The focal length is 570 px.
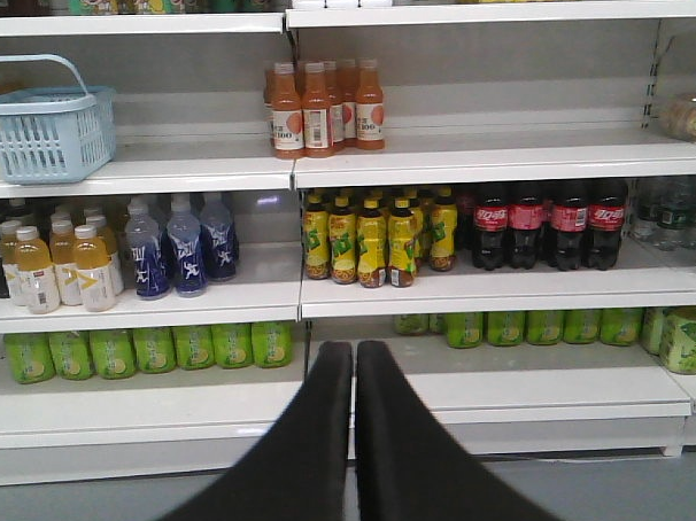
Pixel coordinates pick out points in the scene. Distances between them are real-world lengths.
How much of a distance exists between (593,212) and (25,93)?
1273 millimetres

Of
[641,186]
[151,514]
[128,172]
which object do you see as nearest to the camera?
[128,172]

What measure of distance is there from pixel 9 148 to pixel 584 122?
128.8cm

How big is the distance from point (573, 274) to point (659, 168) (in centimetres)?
31.4

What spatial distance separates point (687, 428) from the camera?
4.432ft

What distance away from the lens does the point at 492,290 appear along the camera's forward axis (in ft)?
4.191

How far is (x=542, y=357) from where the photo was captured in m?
1.468

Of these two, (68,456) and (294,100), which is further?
(68,456)

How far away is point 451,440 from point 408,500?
1.7 cm

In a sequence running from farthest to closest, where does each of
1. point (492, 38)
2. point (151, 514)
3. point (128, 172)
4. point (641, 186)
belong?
point (641, 186)
point (492, 38)
point (151, 514)
point (128, 172)

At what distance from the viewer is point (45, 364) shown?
143.3 cm

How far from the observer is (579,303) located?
4.127ft

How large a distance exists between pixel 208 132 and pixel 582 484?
3.998ft

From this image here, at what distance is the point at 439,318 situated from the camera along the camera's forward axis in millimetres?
1568

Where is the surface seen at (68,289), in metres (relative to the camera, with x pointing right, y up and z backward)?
(-0.605, -0.063, -1.244)

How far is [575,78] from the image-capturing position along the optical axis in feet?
4.599

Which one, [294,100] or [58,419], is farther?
[58,419]

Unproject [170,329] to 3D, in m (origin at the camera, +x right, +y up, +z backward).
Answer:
(-0.444, -0.174, -1.435)

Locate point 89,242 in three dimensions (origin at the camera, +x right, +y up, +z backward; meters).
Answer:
(-0.538, 0.037, -1.191)

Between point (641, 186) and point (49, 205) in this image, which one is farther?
point (641, 186)

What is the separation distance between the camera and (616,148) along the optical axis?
1.231m

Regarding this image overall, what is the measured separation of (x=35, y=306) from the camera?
3.991ft

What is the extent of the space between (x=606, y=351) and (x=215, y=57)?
4.045 ft
